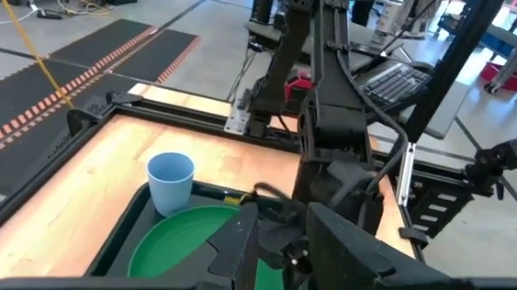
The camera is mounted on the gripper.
Question: Horizontally speaking, does the light-blue cup at (169, 166) need to move left or right to be in the middle of the image?
Answer: right

Question: Please determine whether the large round green plate at (184, 230) is within 70cm of the gripper's fingertips in straight-line distance. (yes/no)
Answer: yes

Question: Would the fingertips end up short of the light-blue cup at (169, 166) if the gripper moved forward exactly 20cm? (yes/no)
Answer: yes

Question: On the screen, to get to the light-blue cup at (169, 166), which vertical direction does the large round green plate at (184, 230) need to take?
Answer: up

